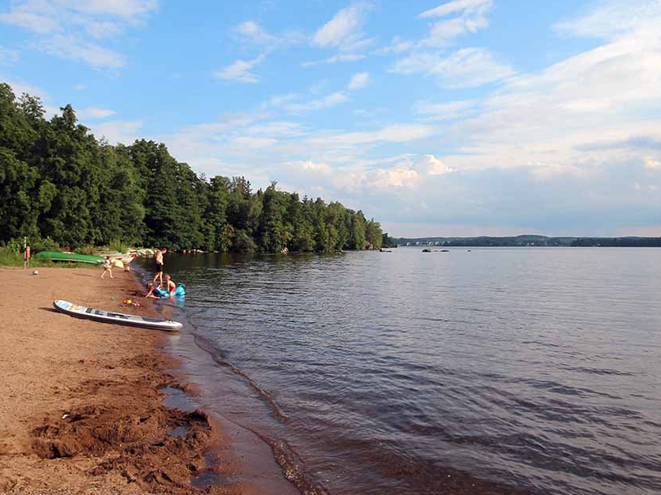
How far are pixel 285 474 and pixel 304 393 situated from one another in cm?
471

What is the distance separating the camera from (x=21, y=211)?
47.7m

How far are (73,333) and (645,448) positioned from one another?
1742 centimetres

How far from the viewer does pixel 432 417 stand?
11.8 metres

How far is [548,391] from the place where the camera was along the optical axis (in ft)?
45.8

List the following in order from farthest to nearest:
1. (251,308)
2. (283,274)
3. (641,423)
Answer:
(283,274) → (251,308) → (641,423)

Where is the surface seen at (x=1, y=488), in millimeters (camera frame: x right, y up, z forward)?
(-4473, -3277, 6559)

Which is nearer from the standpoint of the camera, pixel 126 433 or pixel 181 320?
pixel 126 433

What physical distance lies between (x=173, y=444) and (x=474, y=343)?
14.6m

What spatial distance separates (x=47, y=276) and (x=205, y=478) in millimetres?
30316

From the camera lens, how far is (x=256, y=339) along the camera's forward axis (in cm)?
2039

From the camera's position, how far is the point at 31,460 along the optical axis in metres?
7.56

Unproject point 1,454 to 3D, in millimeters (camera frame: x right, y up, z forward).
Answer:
(-5143, -3244, 7547)

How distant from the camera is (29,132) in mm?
53304

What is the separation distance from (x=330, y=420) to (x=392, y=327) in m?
13.2

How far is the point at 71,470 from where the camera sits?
24.5 ft

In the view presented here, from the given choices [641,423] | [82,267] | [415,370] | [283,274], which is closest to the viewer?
[641,423]

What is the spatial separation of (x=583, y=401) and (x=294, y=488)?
9071 millimetres

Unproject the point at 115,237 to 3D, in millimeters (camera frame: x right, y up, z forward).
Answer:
(-34312, 1629, 76078)

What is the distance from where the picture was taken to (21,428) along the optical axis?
8.68m

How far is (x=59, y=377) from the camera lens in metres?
12.0

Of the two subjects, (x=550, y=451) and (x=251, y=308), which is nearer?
(x=550, y=451)
